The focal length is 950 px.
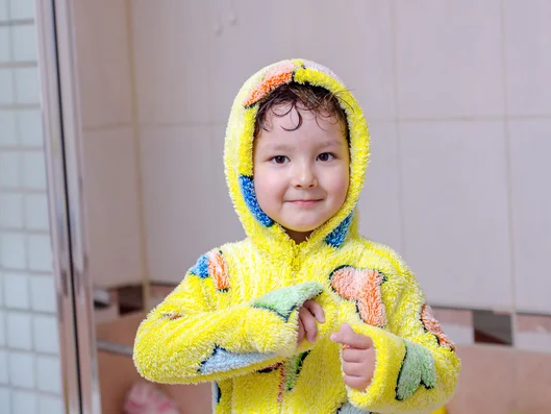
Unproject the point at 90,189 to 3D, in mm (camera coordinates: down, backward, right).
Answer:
(-39, -2108, -413)

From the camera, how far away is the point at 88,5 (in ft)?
6.81

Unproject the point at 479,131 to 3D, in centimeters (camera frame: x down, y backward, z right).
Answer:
(-13, -169, 37)

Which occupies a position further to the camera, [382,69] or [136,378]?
[136,378]

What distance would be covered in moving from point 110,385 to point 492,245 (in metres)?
0.96

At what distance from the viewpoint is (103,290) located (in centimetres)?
217

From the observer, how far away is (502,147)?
5.50 feet

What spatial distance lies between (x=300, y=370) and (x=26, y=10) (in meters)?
0.86

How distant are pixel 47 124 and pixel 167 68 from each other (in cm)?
65

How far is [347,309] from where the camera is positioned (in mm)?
950

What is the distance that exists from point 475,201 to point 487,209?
0.03m

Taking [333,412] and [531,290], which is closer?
[333,412]

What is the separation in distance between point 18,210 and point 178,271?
25.1 inches

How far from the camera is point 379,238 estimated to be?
1854mm

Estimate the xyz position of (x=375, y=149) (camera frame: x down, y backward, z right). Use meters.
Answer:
(-0.11, -1.82, 0.19)

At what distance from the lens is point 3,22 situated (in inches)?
61.1

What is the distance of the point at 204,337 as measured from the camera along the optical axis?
0.90m

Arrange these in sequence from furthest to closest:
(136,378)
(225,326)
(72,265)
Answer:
(136,378)
(72,265)
(225,326)

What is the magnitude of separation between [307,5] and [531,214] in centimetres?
61

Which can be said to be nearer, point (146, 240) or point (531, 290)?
point (531, 290)

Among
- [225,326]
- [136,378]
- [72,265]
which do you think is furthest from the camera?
[136,378]

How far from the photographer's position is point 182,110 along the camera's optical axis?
2.12 metres

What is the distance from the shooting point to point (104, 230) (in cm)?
214
